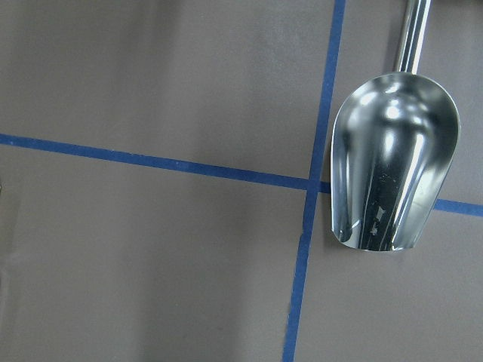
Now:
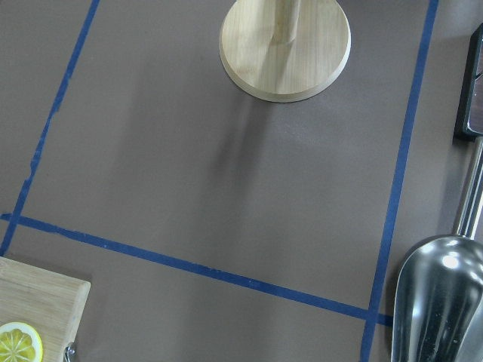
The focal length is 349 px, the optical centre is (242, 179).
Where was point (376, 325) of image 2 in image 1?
[319, 194]
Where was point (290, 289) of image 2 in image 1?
[222, 167]
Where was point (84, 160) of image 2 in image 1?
out of view
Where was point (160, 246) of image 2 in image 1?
[73, 136]
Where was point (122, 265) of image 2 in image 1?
[33, 162]
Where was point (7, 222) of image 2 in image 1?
out of view
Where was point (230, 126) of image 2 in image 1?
out of view
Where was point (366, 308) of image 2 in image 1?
[306, 177]
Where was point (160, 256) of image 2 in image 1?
[74, 147]
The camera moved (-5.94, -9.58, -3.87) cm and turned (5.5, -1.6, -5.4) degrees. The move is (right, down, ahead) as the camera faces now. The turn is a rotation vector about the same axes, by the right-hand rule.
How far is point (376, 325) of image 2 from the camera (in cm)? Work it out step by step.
Same point in image 1: (319, 194)
Lens distortion: small
Without the rotation = (319, 194) rotated by (-5.5, 1.6, 5.4) degrees = (327, 236)
Parallax in y = 236 - 325 = -89 px
Pixels from centre = 236 - 179 = 57 px
Depth = (focal length * move down - pixels from centre * move ahead) / parallax = (349 * (-9.58) - 57 * (-3.87)) / (-89) = (-3343.42 - (-220.59)) / (-89) = -3122.83 / (-89) = 35.1 cm
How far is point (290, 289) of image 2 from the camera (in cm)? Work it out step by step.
Same point in image 1: (222, 167)
Lens distortion: small
Without the rotation = (222, 167) rotated by (-5.5, 1.6, 5.4) degrees = (231, 199)
Parallax in y = 199 - 289 = -90 px
Pixels from centre = 199 - 179 = 20 px
Depth = (focal length * move down - pixels from centre * move ahead) / parallax = (349 * (-9.58) - 20 * (-3.87)) / (-90) = (-3343.42 - (-77.4)) / (-90) = -3266.02 / (-90) = 36.3 cm
